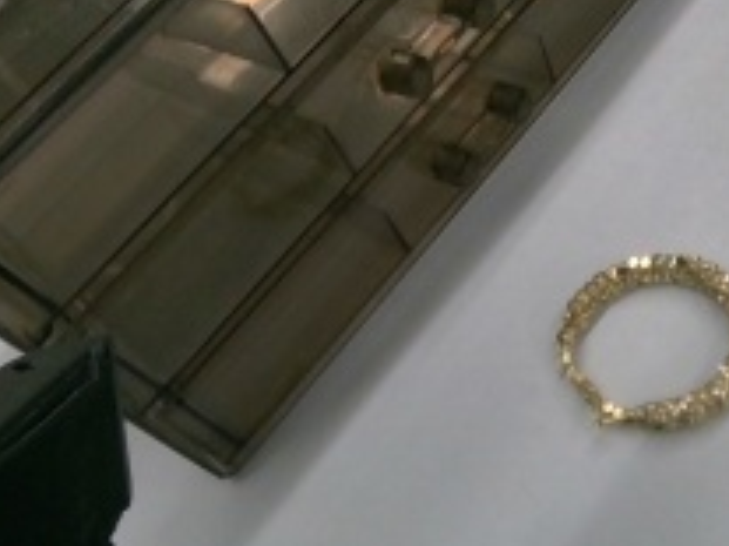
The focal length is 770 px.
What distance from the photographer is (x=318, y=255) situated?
0.659 ft

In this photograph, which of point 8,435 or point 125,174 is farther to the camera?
point 125,174

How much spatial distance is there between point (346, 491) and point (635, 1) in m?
0.181

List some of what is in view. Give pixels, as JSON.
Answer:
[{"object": "bracelet", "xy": [656, 339]}]

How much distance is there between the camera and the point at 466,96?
0.214m

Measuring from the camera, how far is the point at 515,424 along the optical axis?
18.2 cm

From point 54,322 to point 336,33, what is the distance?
9.0 cm

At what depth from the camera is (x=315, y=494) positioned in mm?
195

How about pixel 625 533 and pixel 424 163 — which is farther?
pixel 424 163

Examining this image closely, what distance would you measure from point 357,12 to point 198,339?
0.283 ft

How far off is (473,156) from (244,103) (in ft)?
0.243

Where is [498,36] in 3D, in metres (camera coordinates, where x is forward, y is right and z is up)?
(0.214, 0.037, 0.065)

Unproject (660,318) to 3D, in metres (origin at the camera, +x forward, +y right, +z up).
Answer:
(0.182, 0.072, -0.011)

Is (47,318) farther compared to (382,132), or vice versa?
(382,132)

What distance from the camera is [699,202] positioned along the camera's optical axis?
19.6 centimetres

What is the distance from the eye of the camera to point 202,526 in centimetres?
20.4

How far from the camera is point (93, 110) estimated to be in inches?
6.06

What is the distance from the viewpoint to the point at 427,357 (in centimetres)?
20.5
